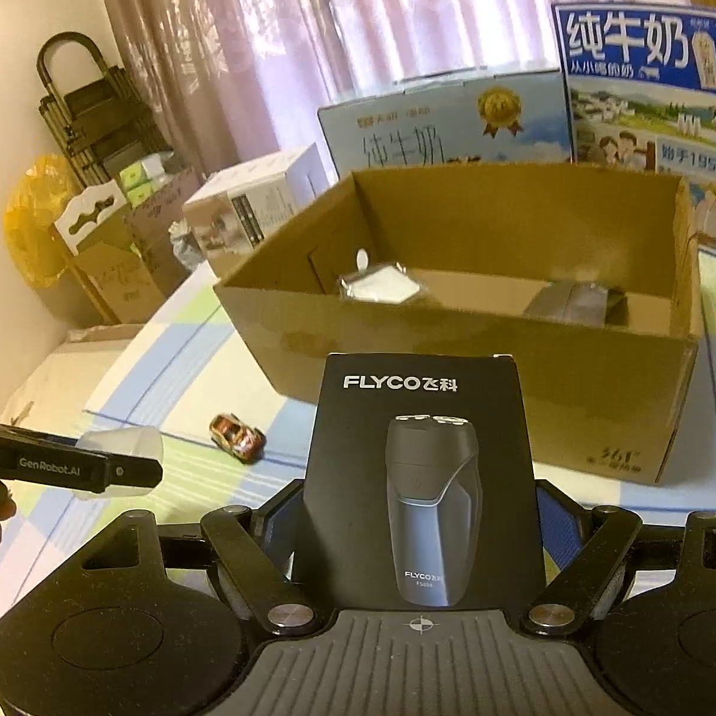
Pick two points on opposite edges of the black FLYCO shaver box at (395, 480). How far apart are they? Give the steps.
Real span ≈ 6.5 cm
Edges: (305, 477), (534, 486)
Apparent span = √((534 − 305)² + (486 − 477)²) = 229 px
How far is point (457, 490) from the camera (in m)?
0.113
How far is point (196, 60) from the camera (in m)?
1.203
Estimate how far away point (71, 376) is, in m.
1.128
